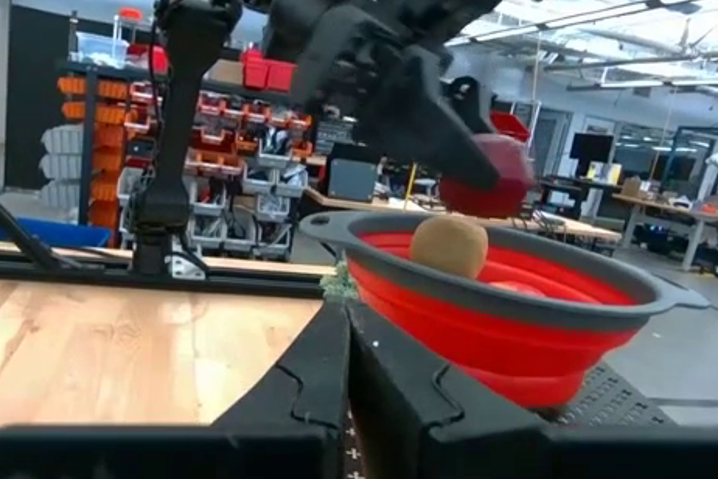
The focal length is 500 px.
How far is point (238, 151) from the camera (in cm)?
246.5
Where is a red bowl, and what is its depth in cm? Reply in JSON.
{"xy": [524, 341], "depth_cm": 24.6}
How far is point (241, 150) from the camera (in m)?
2.454
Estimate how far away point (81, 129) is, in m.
2.701
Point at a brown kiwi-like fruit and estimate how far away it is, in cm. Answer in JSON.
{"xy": [448, 249], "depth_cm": 32.1}
